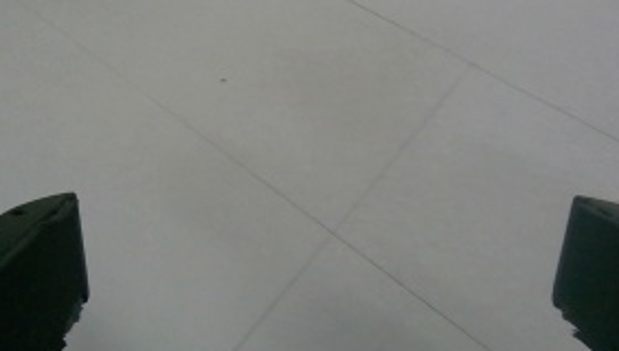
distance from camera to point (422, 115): 0.20 m
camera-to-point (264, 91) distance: 0.21 m
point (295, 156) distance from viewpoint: 0.19 m
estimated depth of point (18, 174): 0.20 m
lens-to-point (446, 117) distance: 0.19 m
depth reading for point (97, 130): 0.20 m
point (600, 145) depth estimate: 0.19 m
